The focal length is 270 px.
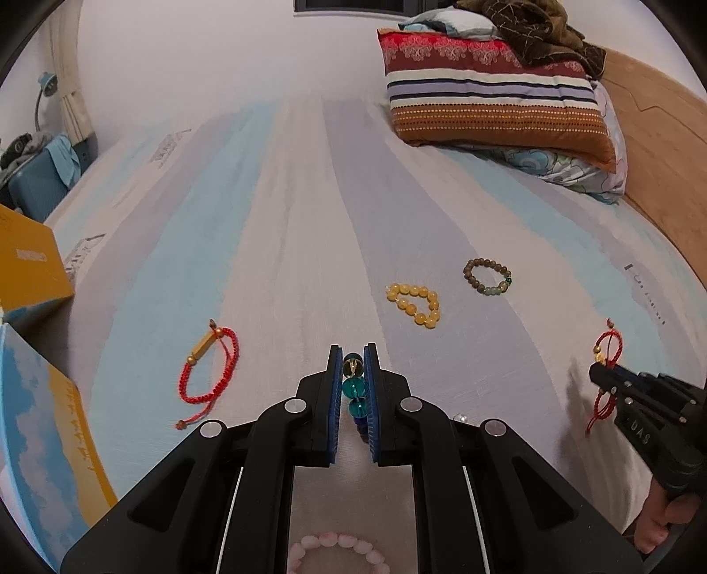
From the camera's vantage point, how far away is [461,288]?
0.902 ft

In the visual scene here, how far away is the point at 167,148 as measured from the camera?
0.639 m

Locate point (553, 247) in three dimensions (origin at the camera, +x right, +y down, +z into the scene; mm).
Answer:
(318, -68, 338)

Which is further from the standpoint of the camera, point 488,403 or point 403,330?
point 403,330

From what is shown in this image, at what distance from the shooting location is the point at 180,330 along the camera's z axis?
0.741ft

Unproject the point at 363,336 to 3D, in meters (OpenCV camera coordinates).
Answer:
(0.011, 0.039, 0.231)

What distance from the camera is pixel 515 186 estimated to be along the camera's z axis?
49.9 cm

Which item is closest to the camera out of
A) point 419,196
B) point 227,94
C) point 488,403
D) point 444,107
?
point 488,403

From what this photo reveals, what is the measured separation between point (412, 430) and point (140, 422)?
0.747ft

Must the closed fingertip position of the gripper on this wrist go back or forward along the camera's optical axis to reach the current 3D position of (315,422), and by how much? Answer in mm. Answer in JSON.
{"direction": "back", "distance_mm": 59}

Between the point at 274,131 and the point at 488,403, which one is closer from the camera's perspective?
the point at 488,403

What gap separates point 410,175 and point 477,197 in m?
0.138

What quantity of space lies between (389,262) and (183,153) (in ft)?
2.343

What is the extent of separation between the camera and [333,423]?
7.2cm

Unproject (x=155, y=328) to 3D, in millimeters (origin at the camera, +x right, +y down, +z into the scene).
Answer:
(-202, 39, 225)

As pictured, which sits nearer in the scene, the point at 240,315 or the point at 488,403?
the point at 488,403

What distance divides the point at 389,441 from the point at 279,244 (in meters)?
0.292

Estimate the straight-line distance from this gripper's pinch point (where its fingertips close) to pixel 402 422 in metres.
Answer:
0.063

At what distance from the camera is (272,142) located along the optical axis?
24.07 inches

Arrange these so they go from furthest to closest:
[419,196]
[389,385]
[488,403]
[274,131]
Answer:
[274,131]
[419,196]
[488,403]
[389,385]

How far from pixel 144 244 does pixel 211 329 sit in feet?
0.793

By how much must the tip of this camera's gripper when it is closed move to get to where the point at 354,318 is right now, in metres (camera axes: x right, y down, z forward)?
(0.003, -0.010, 0.114)

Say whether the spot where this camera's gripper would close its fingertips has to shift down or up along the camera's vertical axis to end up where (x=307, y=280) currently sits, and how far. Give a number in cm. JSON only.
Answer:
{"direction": "up", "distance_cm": 4.5}

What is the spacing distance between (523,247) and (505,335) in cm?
17.8

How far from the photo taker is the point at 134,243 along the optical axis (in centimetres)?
33.3

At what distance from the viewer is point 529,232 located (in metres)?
0.365

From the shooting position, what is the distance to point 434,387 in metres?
0.200
